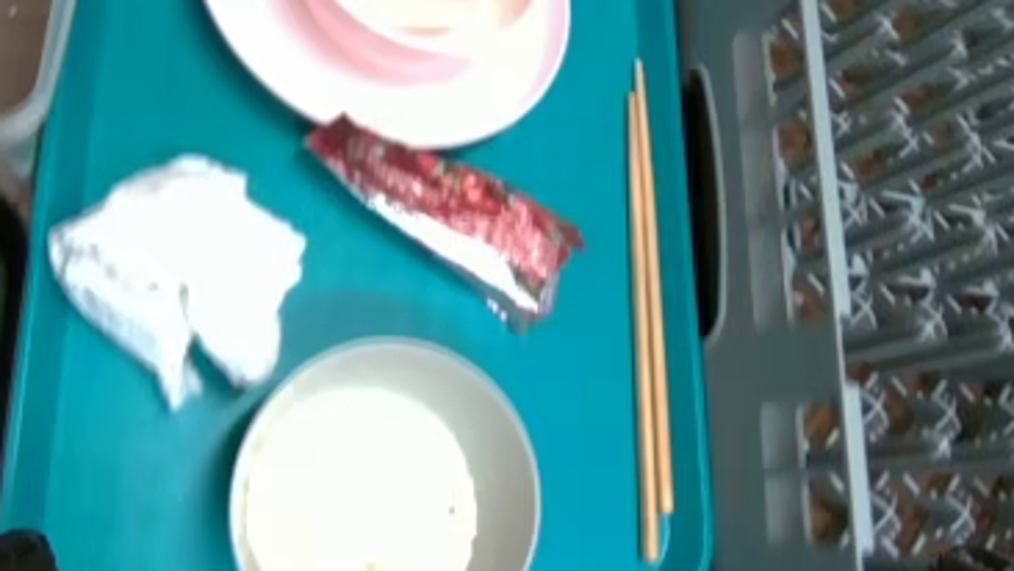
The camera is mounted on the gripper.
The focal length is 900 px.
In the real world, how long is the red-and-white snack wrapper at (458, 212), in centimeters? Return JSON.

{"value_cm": 11.1}

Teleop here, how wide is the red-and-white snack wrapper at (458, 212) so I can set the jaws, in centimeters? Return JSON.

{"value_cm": 4.0}

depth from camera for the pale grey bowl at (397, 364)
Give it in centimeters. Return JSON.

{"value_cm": 36.4}

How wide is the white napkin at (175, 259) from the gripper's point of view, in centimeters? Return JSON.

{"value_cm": 8.7}

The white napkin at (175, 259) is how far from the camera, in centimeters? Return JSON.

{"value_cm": 32.5}

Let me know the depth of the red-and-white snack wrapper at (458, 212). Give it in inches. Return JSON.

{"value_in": 15.7}

